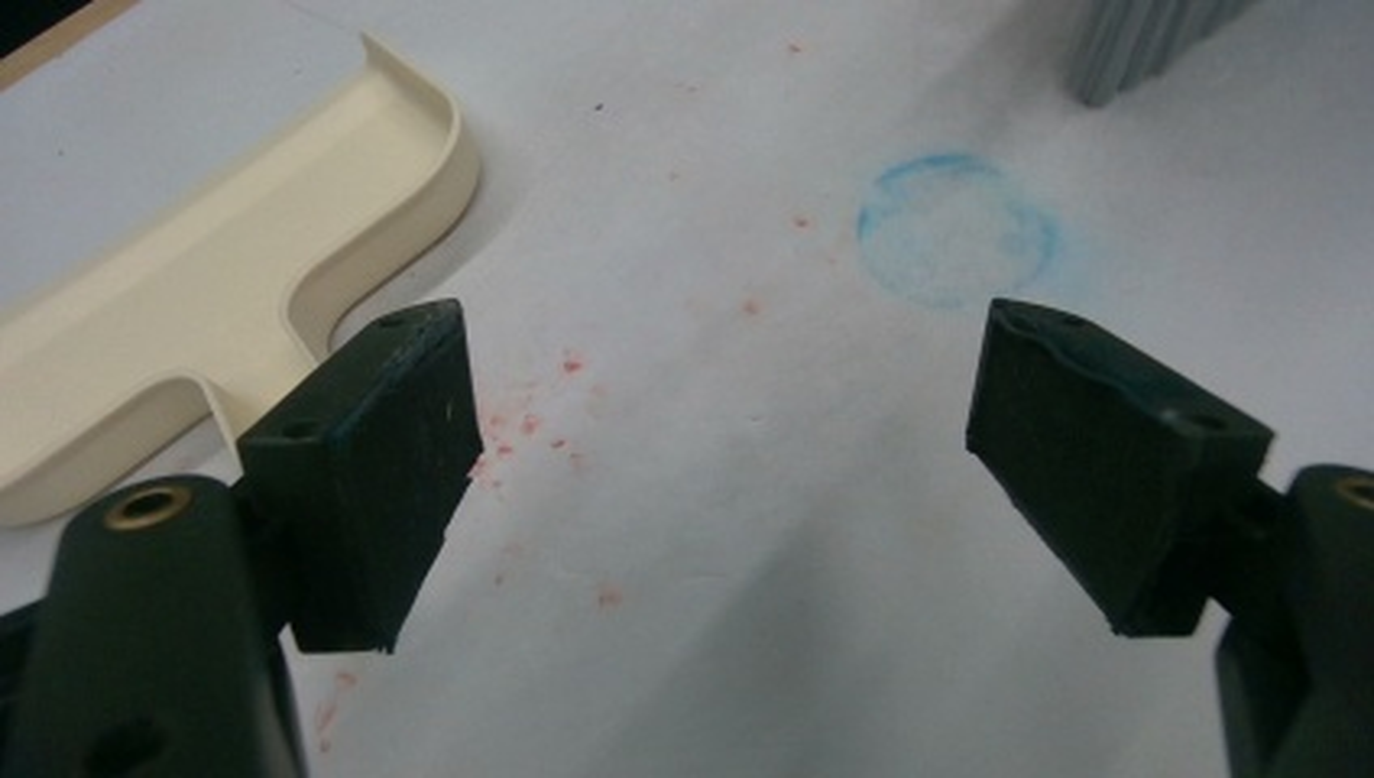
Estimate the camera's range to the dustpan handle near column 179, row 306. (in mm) 216mm
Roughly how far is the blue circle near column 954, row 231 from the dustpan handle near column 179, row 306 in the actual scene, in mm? 227mm
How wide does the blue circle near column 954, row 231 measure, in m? 0.041m
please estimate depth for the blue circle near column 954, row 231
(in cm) 17.1cm
